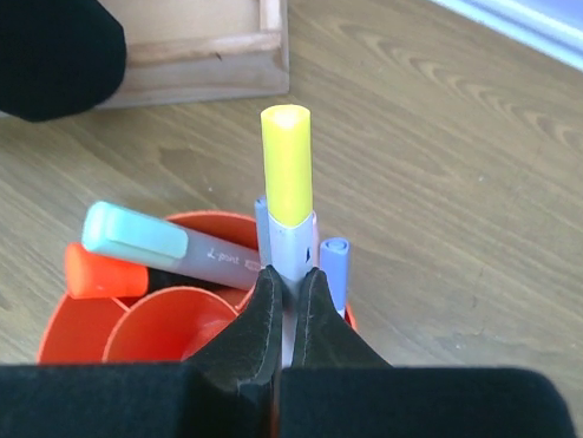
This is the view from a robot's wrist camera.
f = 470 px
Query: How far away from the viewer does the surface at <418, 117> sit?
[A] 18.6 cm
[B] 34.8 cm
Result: B
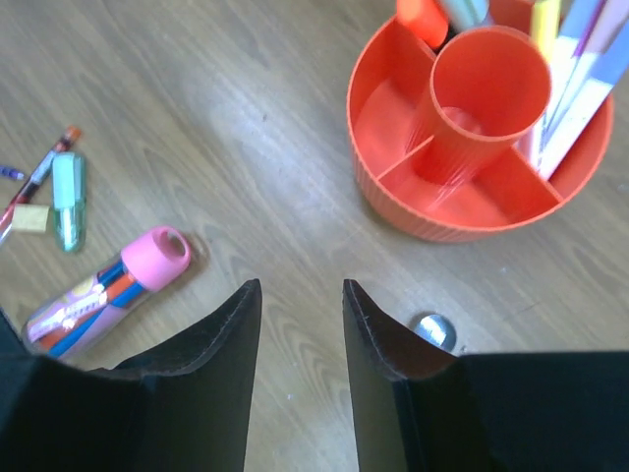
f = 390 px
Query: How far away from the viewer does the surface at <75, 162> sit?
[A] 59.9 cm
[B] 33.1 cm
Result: B
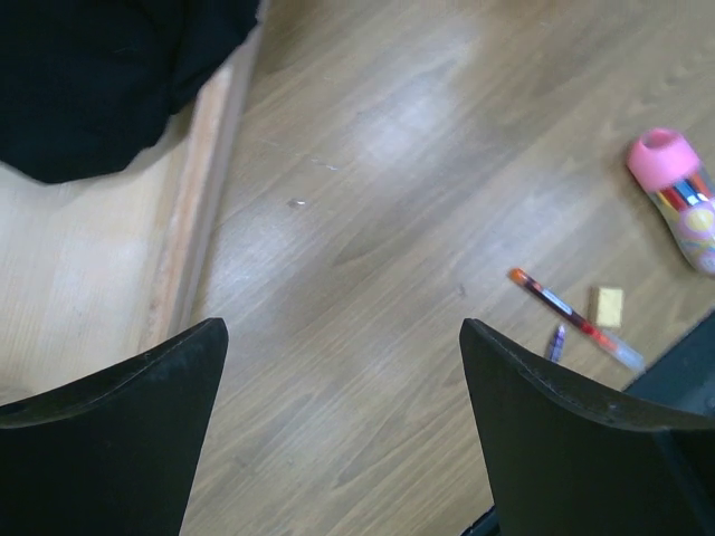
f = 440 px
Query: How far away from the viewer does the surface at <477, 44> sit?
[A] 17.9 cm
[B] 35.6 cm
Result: B
